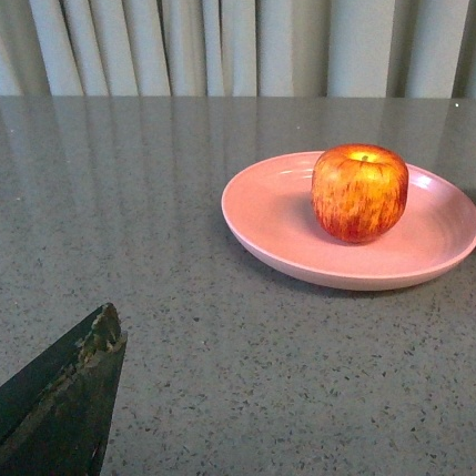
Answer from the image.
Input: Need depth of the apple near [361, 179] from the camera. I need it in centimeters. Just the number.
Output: 29.2
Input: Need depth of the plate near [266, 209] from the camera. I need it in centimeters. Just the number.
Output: 36.9
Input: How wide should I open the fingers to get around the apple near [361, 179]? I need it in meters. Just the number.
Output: 0.066
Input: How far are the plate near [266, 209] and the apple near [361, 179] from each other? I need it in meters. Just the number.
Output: 0.100
